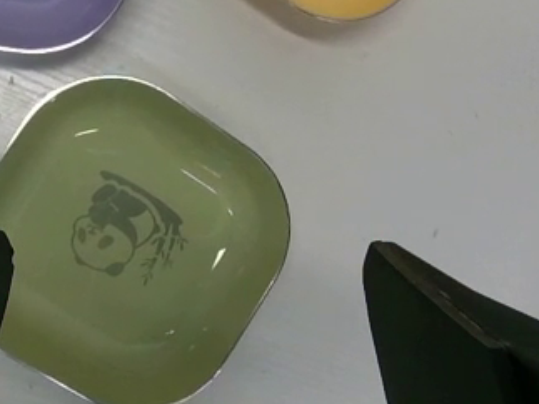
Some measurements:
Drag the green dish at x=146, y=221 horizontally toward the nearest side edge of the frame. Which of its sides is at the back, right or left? right
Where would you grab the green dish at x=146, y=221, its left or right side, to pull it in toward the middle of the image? right
